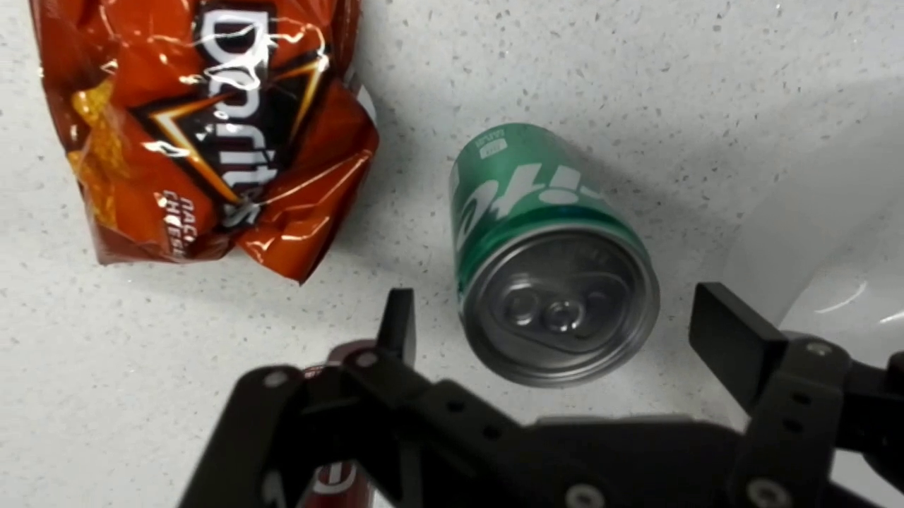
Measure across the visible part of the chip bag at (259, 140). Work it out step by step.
True span: about 12.1 cm
Edges: (61, 140), (377, 140)
Apparent span = 377 - 61 = 316 px
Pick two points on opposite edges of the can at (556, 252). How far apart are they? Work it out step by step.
True span: about 4.8 cm
Edges: (456, 262), (642, 244)
Apparent span = sqrt((642 - 456)^2 + (262 - 244)^2) = 187 px
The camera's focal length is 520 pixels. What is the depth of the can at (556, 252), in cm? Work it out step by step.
Depth = focal length * true span / apparent span = 520 * 4.8 / 187 = 13.3 cm
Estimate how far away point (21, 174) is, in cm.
22.4
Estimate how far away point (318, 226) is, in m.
0.190
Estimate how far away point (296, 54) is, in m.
0.167
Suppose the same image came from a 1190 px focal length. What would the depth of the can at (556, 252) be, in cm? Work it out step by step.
Depth = focal length * true span / apparent span = 1190 * 4.8 / 187 = 30.5 cm
